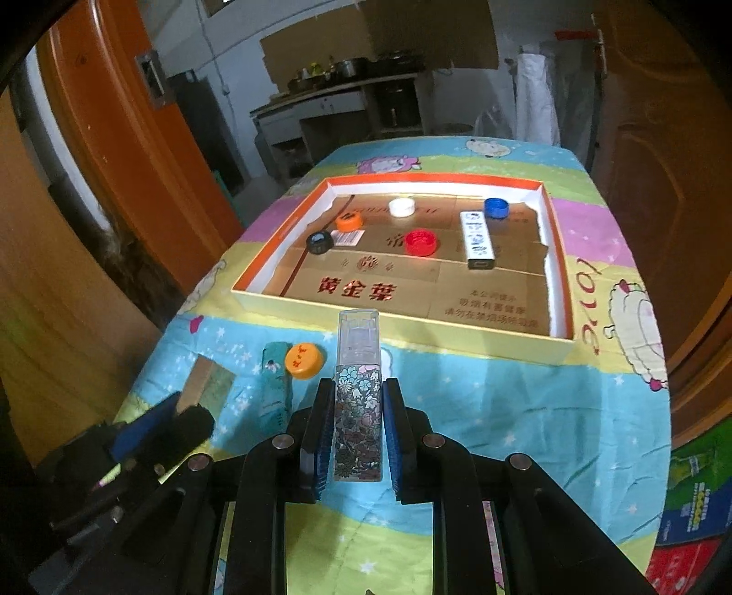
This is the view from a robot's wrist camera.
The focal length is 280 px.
### depth from camera for pixel (241, 104)
1) 1968 mm
2) 1019 mm
3) 527 mm
4) 3803 mm
1)

### Taking depth into account, what's the distance between pixel (142, 234) and pixel (304, 290)?
1) 60 mm
2) 150 mm
3) 94 mm
4) 237 mm
4)

### Who's closer to the camera, pixel (446, 428) or pixel (386, 523)?
1) pixel (446, 428)
2) pixel (386, 523)
2)

### If I'm looking through this camera, how far away is pixel (142, 234)?
1) 409 mm
2) 182 mm
3) 273 mm
3)

### Which one's further back, pixel (304, 290) or pixel (550, 387)?
1) pixel (550, 387)
2) pixel (304, 290)
2)

### How far away from the viewer does pixel (442, 420) sit?
1) 674 mm
2) 170 mm
3) 339 mm
2)

### What distance is there between pixel (241, 104) and pixel (550, 387)?
1) 26556 mm
2) 3009 mm
3) 12850 mm
4) 6218 mm
2)

### Let me check the distance from pixel (386, 523) to pixel (446, 428).
1) 146 mm
2) 18 mm
3) 36 mm
4) 73 mm
4)

